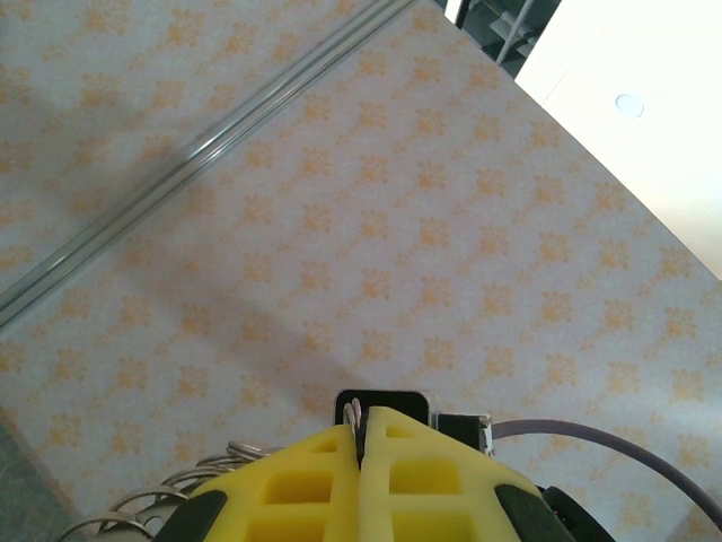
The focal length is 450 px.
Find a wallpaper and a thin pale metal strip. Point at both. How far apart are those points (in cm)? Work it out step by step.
Wallpaper: pixel (412, 232), depth ≈ 70.6 cm
Thin pale metal strip: pixel (266, 102), depth ≈ 71.5 cm
Gap across the image ≈ 31.5 cm
Depth gap = 71.5 - 70.6 = 0.9 cm
Total distance = √(gap across the image² + depth gap²) = √(31.5² + 0.9²) = 31.5 cm
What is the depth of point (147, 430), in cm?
65.6
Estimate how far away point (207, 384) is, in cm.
66.8
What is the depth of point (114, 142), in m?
0.577
